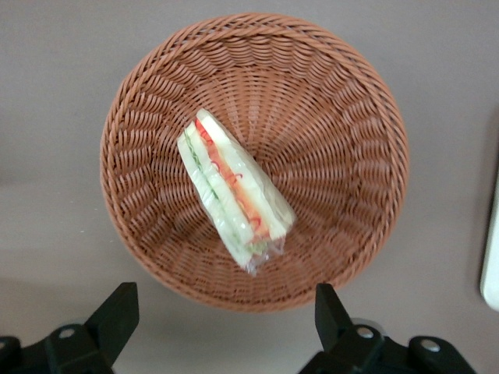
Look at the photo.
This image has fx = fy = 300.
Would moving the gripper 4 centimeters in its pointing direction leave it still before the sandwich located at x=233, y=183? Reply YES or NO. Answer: YES
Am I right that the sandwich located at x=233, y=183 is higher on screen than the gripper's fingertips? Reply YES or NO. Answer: YES
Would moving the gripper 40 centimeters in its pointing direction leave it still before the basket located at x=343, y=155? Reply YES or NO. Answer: NO
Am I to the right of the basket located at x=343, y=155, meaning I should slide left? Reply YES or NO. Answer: NO
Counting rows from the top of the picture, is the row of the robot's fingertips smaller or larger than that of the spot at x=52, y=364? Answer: smaller
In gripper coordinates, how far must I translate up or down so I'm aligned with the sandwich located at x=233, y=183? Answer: up: 4.4 centimeters
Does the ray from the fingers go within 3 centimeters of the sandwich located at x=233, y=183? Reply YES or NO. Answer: NO
